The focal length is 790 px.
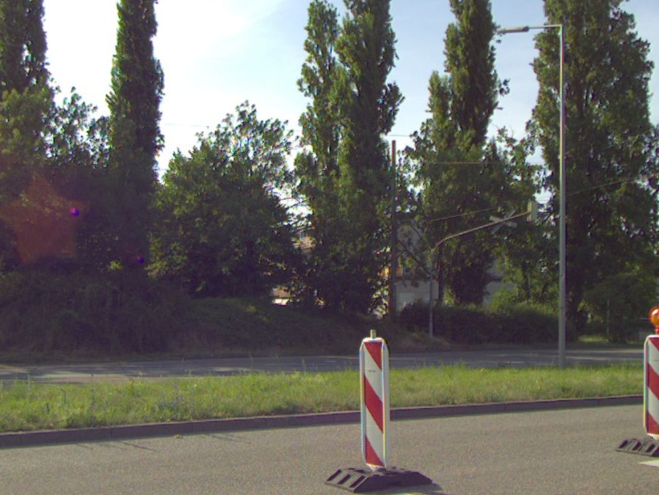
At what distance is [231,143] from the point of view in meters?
36.2

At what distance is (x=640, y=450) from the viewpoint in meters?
8.52

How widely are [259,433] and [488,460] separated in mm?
2412

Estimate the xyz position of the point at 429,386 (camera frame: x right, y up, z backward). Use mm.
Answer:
(1448, -1977, -11946)

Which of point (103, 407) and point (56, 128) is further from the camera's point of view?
point (56, 128)

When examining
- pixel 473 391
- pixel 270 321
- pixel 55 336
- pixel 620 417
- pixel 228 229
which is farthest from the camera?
pixel 228 229

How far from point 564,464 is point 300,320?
26.3 metres

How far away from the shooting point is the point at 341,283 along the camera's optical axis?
36222 millimetres

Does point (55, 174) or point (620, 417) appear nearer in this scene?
point (620, 417)

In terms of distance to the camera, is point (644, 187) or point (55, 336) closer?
point (55, 336)

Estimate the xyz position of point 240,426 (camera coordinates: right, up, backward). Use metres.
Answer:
(-1.03, -1.96, -8.91)

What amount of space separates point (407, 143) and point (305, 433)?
3327 centimetres

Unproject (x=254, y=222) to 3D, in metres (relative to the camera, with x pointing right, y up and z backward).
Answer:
(-3.27, 1.03, -33.44)

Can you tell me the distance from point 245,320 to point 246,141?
9.44m

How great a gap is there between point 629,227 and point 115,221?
126 feet

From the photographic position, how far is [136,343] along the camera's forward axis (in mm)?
27495

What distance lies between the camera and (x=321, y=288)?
35811 millimetres

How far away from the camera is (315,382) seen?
38.2 ft

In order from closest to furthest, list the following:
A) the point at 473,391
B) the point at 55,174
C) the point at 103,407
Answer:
the point at 103,407 → the point at 473,391 → the point at 55,174

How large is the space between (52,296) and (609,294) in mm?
32984

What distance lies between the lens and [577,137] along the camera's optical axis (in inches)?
2248

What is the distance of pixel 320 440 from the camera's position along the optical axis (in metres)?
8.24

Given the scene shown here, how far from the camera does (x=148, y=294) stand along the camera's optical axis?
103 ft
